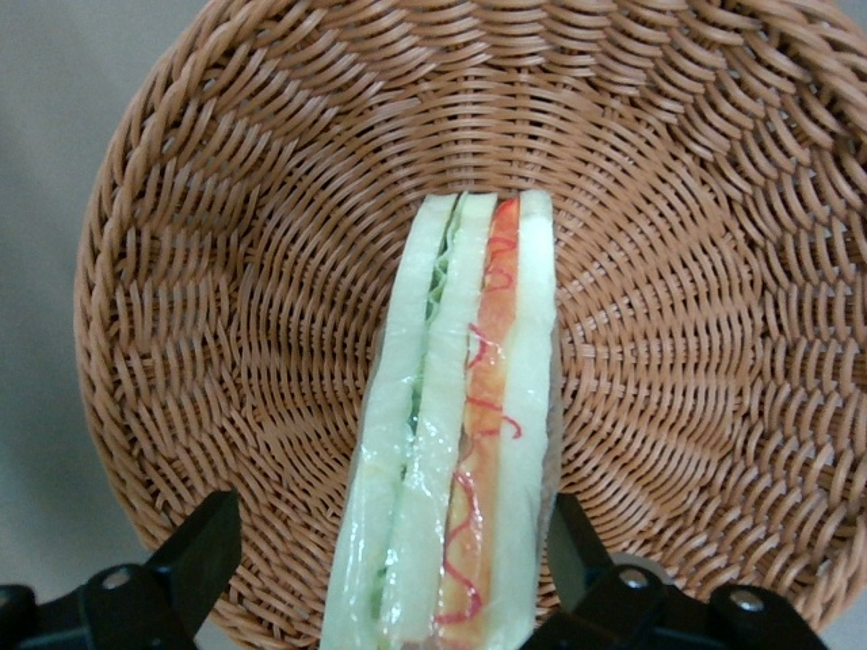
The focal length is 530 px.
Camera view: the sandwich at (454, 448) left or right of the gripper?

right

